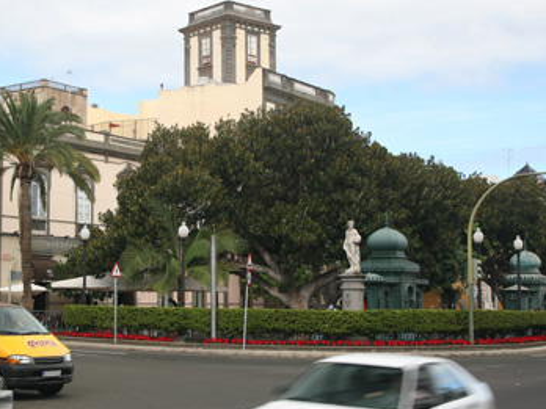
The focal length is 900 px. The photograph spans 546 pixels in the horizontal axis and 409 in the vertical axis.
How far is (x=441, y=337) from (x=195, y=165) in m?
13.6

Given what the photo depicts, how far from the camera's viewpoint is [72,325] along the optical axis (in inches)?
1463

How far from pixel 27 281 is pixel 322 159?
47.4 ft

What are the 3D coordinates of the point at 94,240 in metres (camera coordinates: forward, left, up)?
(42.17, 8.45, -1.71)

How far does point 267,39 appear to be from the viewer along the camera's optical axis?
77605 millimetres

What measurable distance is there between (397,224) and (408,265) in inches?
256

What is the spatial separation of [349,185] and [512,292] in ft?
51.2

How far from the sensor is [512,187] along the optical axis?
56990 mm

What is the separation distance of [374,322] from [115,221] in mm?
14679

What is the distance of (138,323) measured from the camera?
34.4 m

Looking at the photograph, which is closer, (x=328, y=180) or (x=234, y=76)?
(x=328, y=180)

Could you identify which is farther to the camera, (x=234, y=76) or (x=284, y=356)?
(x=234, y=76)

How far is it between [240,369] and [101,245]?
60.5 ft

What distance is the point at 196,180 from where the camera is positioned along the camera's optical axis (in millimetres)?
39265

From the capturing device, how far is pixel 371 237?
36803 millimetres

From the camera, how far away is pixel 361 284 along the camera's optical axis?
34198 millimetres

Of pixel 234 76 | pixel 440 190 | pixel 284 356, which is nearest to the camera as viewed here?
pixel 284 356

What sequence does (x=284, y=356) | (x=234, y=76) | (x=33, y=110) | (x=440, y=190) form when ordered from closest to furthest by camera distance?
(x=284, y=356) < (x=33, y=110) < (x=440, y=190) < (x=234, y=76)

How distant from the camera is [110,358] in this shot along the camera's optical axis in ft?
91.4

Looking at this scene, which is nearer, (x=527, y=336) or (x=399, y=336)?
(x=399, y=336)

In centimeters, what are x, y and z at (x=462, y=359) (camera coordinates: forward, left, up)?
(3138, -635, -527)

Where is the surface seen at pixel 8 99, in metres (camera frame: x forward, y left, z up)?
(36.50, 10.95, 4.38)

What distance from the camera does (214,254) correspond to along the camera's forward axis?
3230 cm
